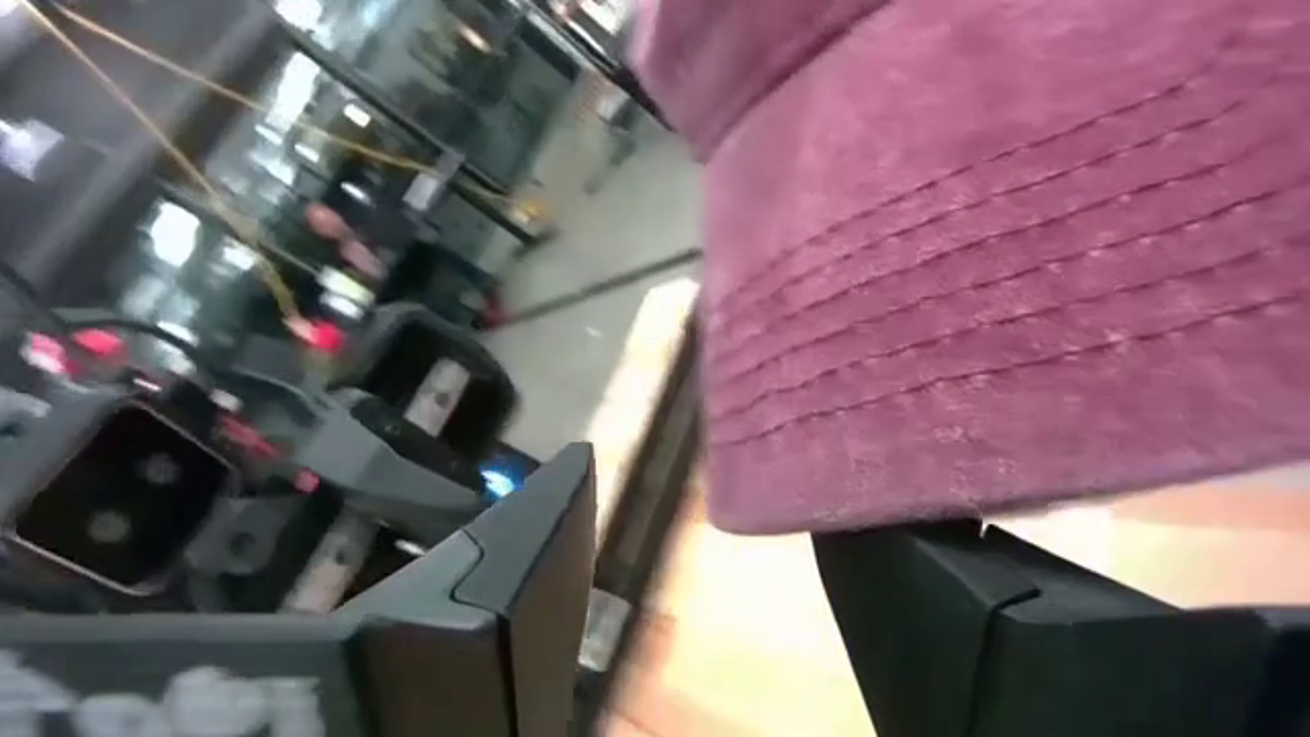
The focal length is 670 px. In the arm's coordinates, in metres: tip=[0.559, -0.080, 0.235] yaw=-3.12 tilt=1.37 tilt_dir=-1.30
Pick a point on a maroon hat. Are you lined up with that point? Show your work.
Maroon hat: pixel (1008, 306)
Where the gripper would land, going straight down: below the image
Offset right in the image ~ 0.051 m
Offset up in the image ~ -0.009 m (measured parallel to the ground, though from here the point appears above the landing spot)
Image right, in the arm's axes = (cos(yaw), sin(yaw)) = (cos(-3.12), sin(-3.12)) = (-1.000, -0.022)
Image up, in the arm's axes = (-sin(yaw), cos(yaw)) = (0.022, -1.000)
Move = offset right * image right + offset up * image up = 0.051 * (-1.000, -0.022) + (-0.009) * (0.022, -1.000) = (-0.051, 0.008) m
New position = tip + move = (0.559, -0.080) + (-0.051, 0.008) = (0.508, -0.072) m
Distance to move = sqrt((-0.051)**2 + 0.008**2) = 0.052 m
Lined up (within 0.02 m)? 0.052 >= 0.02, so no
